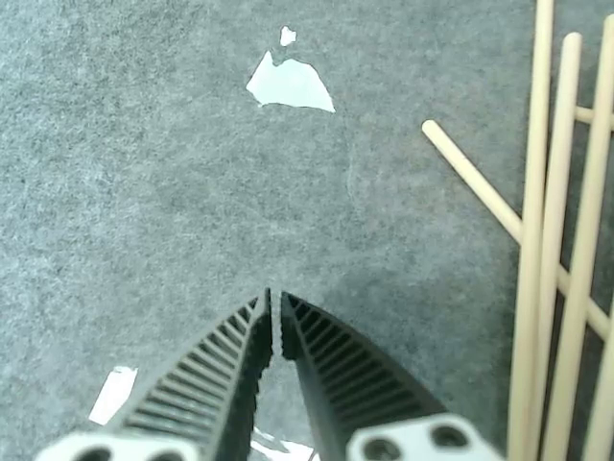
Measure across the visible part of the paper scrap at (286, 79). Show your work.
Real span: about 3.2 cm
Edges: (251, 76), (323, 83)
Apparent span = sqrt((323 - 251)^2 + (83 - 76)^2) = 72 px
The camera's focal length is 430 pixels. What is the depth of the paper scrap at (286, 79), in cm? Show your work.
Depth = focal length * real span / apparent span = 430 * 3.2 / 72 = 19.1 cm
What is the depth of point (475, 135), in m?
0.162
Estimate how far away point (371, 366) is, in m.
0.094
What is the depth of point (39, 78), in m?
0.216
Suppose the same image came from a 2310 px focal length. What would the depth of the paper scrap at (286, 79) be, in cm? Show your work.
Depth = focal length * real span / apparent span = 2310 * 3.2 / 72 = 102.7 cm
